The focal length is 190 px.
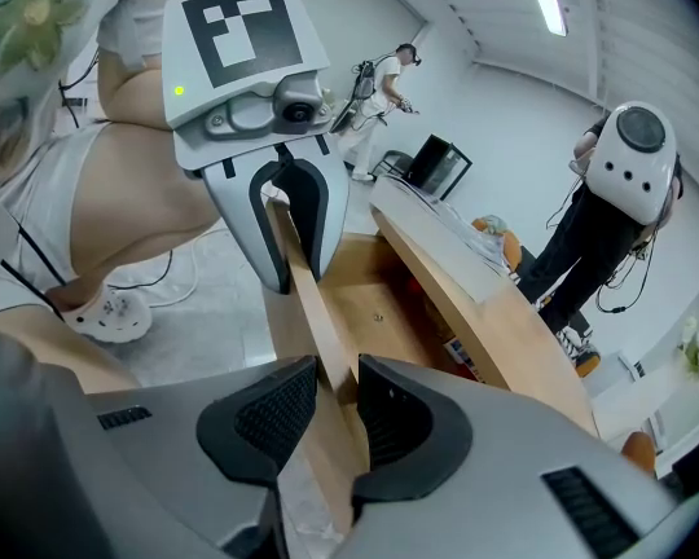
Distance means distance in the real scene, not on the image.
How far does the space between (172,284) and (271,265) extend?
1.872 feet

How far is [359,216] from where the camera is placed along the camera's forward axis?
1.512 m

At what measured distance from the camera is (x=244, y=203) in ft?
0.332

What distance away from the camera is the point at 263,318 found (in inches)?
21.33

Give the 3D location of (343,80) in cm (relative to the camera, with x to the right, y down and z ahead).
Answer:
(-3.1, -247.4, 174.4)

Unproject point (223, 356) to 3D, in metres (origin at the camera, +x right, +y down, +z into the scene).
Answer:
(-0.311, 0.199, 0.420)

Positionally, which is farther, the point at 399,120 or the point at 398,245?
the point at 399,120

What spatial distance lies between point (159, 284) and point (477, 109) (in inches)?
144.79

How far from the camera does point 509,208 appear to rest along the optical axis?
6.096 feet

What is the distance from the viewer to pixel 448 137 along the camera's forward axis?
2.299 metres

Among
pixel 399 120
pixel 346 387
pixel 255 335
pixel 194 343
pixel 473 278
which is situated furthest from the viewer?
pixel 399 120

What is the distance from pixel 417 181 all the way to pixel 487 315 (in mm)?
2531

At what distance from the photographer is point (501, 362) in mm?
135

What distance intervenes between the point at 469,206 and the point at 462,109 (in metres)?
1.543

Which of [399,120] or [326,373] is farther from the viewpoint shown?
[399,120]

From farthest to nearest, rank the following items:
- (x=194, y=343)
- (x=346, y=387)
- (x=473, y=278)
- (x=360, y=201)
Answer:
(x=360, y=201) > (x=194, y=343) > (x=473, y=278) > (x=346, y=387)

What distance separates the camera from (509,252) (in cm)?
150.2

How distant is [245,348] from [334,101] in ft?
9.431

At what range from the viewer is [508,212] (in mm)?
1875

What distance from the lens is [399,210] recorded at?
0.715ft

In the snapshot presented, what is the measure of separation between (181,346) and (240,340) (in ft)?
0.492

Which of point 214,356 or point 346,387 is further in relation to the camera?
point 214,356

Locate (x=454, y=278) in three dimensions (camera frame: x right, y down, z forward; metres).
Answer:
(0.110, 0.001, 0.193)
